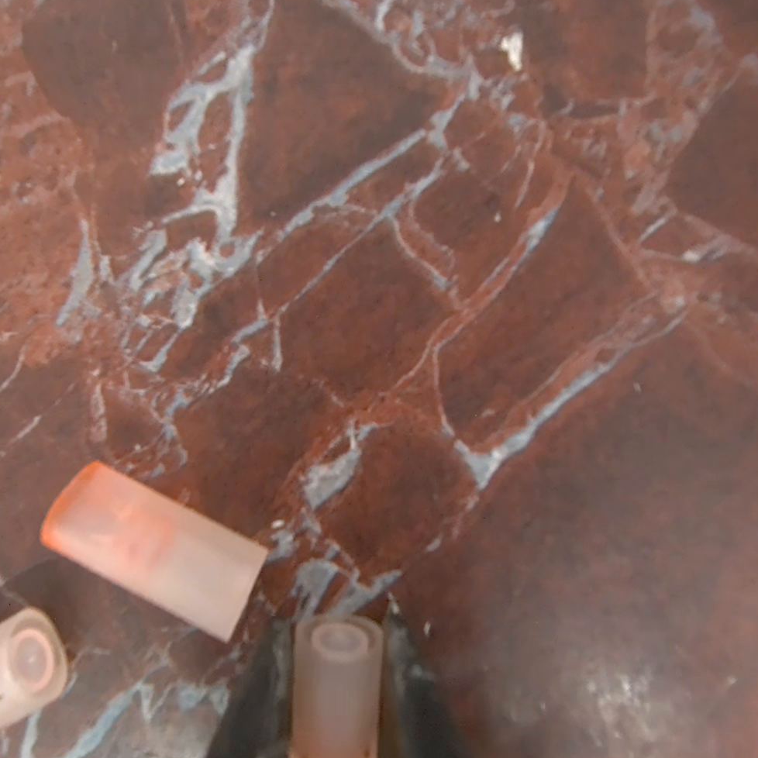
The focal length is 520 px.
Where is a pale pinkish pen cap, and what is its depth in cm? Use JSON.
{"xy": [163, 552], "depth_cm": 8.9}
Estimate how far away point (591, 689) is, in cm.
9.5
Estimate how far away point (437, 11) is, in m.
0.102
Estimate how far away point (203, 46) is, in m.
0.104
